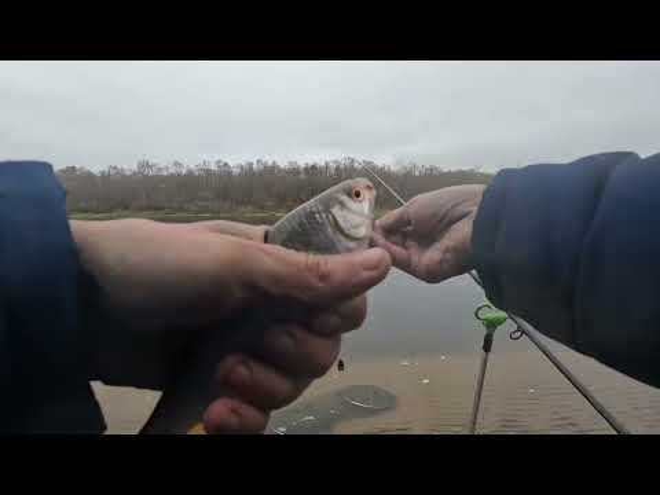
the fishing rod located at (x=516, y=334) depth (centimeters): 156.7
